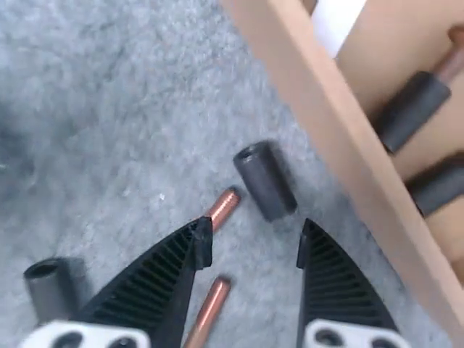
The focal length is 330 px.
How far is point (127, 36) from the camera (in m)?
0.137
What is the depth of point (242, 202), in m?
0.164
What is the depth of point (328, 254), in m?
0.106
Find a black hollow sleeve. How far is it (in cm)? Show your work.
Pixel: (255, 162)
Edges: (249, 146), (280, 217)
Size in pixels = sqrt((280 - 249)**2 + (217 - 146)**2) = 77 px
Real size ~ 3.5 cm
Distance from the camera = focal length * real size / size in pixels = 330 * 3.5 / 77 = 15.0 cm
